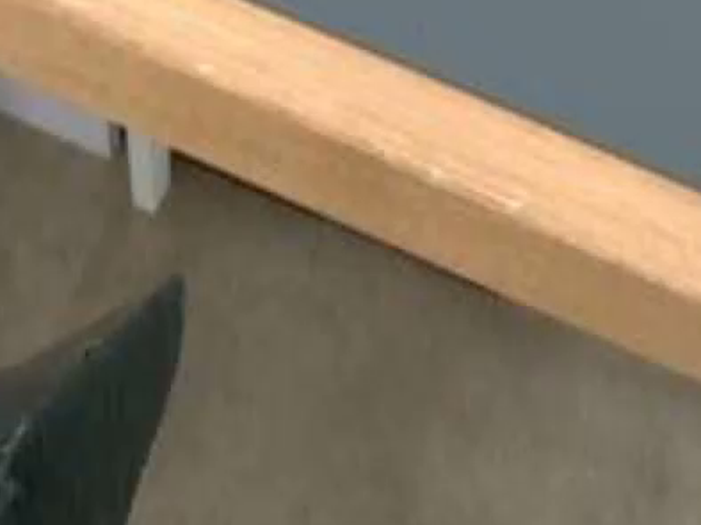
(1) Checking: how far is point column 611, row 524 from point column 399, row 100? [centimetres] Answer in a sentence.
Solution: Between point column 611, row 524 and point column 399, row 100, the distance is 83.2 centimetres.
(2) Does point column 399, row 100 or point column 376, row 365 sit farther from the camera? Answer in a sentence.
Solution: Between point column 399, row 100 and point column 376, row 365, the more distant from the lens is point column 376, row 365.
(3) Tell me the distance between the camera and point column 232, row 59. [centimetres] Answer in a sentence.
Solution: The camera's distance to point column 232, row 59 comes out to 22.7 centimetres.
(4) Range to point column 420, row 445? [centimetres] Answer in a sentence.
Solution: From the viewpoint of this photo, point column 420, row 445 is 99.0 centimetres away.
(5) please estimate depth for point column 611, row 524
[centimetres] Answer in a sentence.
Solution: The camera depth at point column 611, row 524 is 96.5 centimetres.
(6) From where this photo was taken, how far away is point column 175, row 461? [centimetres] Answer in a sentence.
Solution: The estimated depth of point column 175, row 461 from the camera is 95.0 centimetres.
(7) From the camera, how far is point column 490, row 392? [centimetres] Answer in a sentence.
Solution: The camera sees point column 490, row 392 at a depth of 104.5 centimetres.
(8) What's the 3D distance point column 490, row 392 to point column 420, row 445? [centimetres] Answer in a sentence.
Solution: The real-world distance between point column 490, row 392 and point column 420, row 445 is approximately 11.2 centimetres.
